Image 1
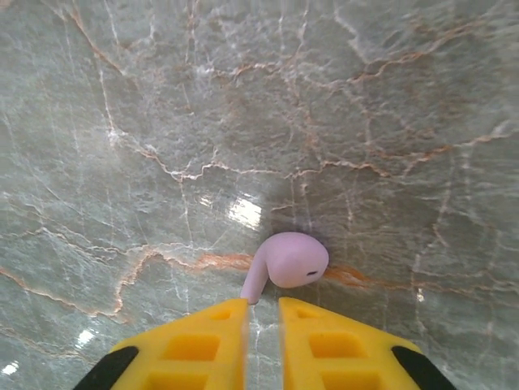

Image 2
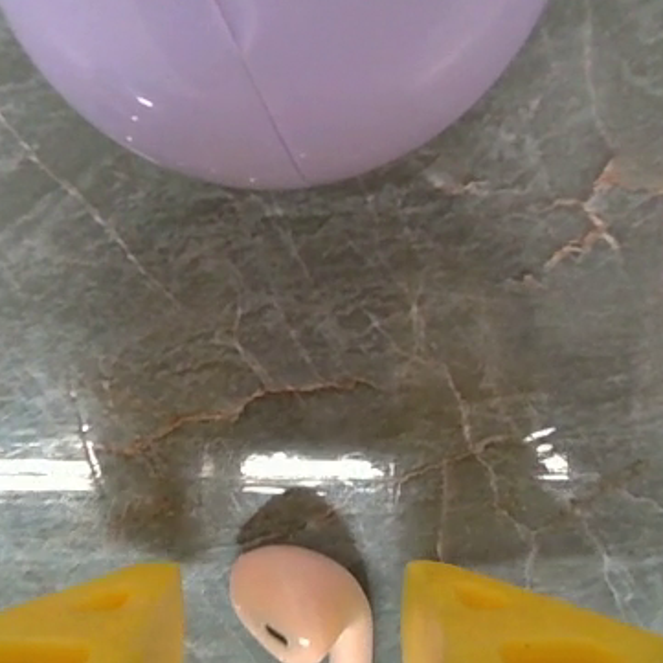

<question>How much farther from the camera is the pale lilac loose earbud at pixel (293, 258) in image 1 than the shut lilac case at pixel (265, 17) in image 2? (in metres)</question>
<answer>0.025 m</answer>
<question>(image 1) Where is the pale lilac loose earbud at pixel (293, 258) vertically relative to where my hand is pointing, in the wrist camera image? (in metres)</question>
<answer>up by 0.022 m</answer>
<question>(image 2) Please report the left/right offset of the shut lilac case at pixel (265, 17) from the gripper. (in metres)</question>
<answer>left by 0.002 m</answer>
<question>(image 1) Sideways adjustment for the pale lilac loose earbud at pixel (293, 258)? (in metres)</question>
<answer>right by 0.008 m</answer>
